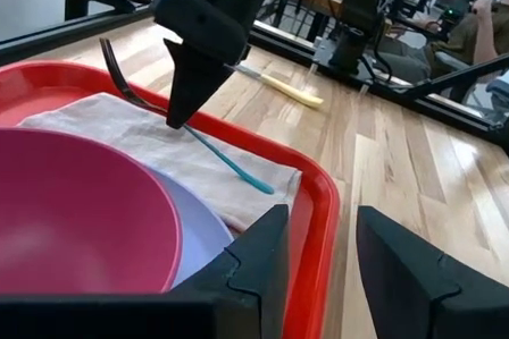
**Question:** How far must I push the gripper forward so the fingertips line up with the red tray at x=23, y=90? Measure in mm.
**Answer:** 271 mm.

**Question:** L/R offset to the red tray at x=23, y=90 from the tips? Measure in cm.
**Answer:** Left: 28.4 cm.

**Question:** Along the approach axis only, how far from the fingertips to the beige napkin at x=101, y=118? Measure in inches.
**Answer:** 10.4 in.

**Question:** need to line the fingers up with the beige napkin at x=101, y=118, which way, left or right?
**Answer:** Left.

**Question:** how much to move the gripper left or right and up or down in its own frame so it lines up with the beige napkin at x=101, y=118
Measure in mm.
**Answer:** Left: 205 mm and down: 30 mm.

